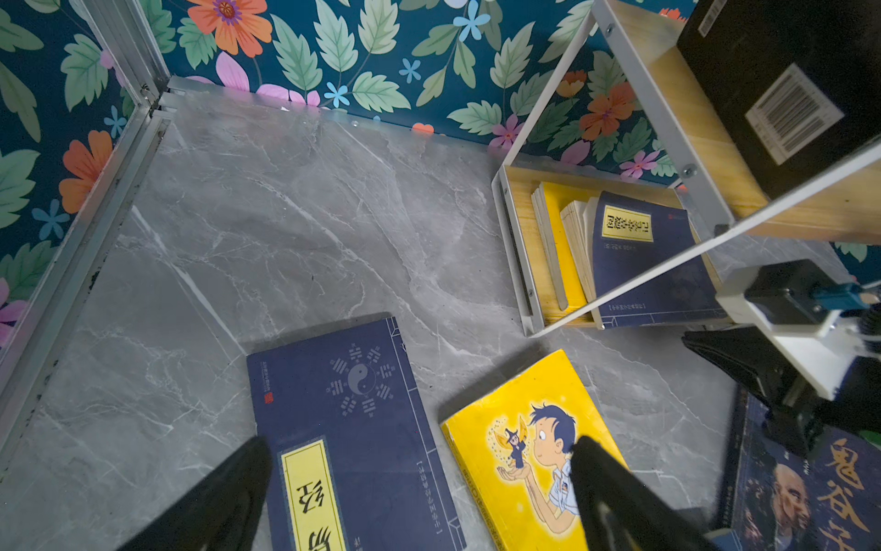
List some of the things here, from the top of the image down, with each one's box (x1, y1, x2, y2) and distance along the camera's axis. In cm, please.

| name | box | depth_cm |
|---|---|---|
| yellow book | [533, 182, 601, 313] | 35.5 |
| dark blue book | [591, 191, 726, 327] | 33.5 |
| dark blue book | [247, 317, 465, 551] | 25.0 |
| yellow book | [441, 350, 626, 551] | 27.5 |

